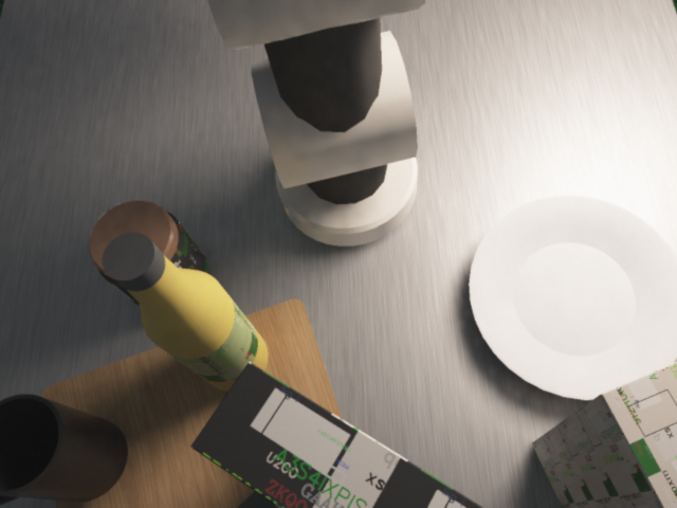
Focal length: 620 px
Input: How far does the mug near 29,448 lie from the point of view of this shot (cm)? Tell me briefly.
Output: Around 51.8 centimeters.
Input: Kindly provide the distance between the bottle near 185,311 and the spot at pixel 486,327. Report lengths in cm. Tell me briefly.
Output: Approximately 26.1 centimeters.
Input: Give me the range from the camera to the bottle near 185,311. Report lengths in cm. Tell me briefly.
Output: Around 40.8 centimeters.
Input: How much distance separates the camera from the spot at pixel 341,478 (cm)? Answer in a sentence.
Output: It's 32.2 centimeters away.
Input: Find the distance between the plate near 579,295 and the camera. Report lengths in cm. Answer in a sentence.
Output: It's roughly 55.2 centimeters from the lens.
